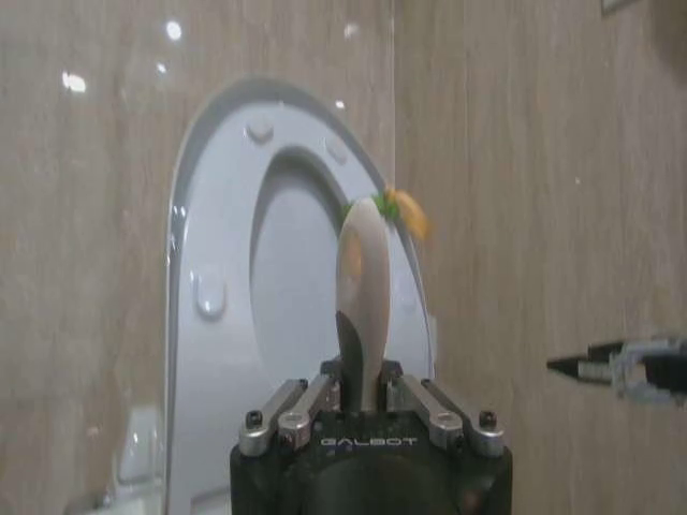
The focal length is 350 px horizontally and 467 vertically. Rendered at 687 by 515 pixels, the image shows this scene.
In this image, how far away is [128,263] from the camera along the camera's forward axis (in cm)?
64.7

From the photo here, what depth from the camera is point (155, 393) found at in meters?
0.659

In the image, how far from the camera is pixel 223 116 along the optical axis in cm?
48.1

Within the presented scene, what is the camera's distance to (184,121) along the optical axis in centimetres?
70.8

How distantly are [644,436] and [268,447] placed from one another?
0.709 m

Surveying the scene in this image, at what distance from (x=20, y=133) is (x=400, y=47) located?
89.3 centimetres

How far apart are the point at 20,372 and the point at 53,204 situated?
0.674 ft

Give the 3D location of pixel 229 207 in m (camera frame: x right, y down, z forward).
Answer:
(-0.145, -0.051, 0.429)

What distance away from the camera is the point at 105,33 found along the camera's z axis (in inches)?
25.00

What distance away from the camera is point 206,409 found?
0.360m

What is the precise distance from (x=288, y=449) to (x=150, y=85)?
0.728 meters

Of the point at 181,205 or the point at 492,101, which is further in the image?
the point at 492,101

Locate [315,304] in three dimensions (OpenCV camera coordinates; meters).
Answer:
(-0.049, 0.047, 0.528)

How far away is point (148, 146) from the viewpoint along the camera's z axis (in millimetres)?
665

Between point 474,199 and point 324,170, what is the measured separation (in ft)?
1.453

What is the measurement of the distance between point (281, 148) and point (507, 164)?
0.524 m

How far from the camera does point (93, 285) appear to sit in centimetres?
60.9

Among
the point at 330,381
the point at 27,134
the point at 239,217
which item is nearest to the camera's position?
the point at 330,381

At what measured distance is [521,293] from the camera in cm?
73.7

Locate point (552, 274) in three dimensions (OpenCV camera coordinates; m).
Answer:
(0.408, 0.017, 0.693)

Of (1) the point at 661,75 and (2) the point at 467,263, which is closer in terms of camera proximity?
(1) the point at 661,75

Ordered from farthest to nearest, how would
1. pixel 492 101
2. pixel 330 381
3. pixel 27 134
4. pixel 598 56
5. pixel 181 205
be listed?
pixel 492 101 > pixel 598 56 > pixel 27 134 > pixel 181 205 > pixel 330 381

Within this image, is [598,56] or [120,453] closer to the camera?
[120,453]
